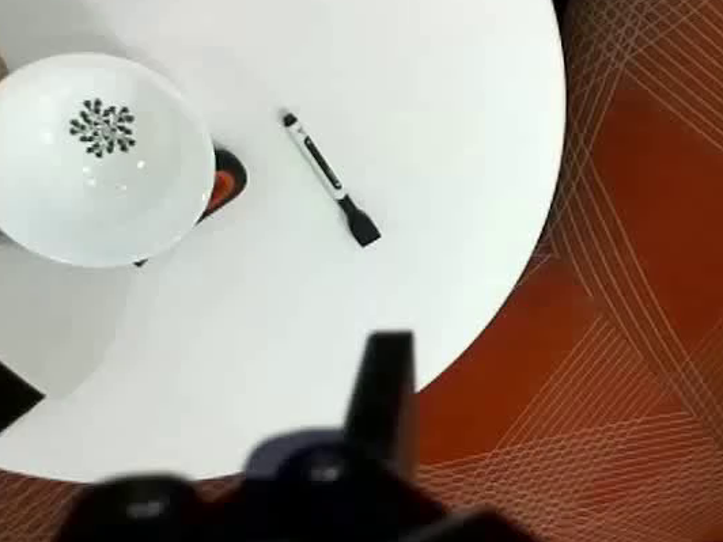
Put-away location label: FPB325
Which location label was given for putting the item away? FPB325
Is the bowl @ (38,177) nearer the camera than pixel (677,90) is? Yes.
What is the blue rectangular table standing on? The table is white and round; it's on a reddish patterned floor.
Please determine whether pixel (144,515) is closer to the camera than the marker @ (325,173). Yes.
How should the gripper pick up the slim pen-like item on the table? Grip it gently across the middle of its barrel, with the jaws closing on its two long sides.
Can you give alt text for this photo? A robot's view looking down at a round white table with a white bowl and a marker on it, above a red floor with thin crossing lines.
